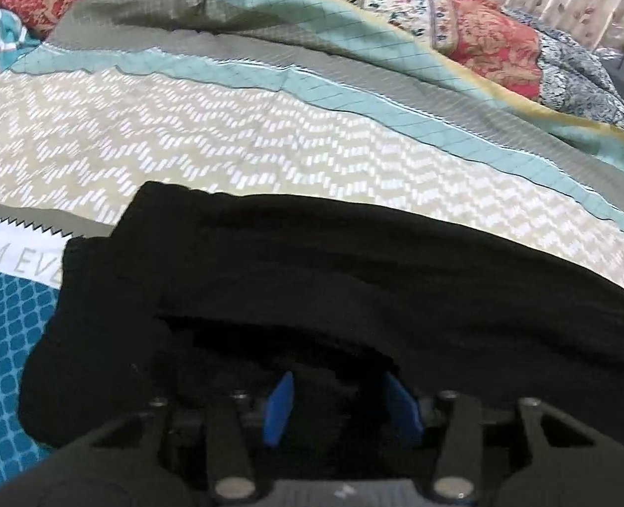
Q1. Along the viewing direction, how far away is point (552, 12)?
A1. 98.4 cm, roughly.

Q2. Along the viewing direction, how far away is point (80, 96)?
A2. Estimated at 34.8 cm.

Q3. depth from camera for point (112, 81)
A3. I'd estimate 37.7 cm.

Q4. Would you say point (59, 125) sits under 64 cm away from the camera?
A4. Yes

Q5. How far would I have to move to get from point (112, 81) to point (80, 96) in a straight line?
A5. They're about 4.7 cm apart.

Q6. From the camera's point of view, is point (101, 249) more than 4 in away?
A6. Yes

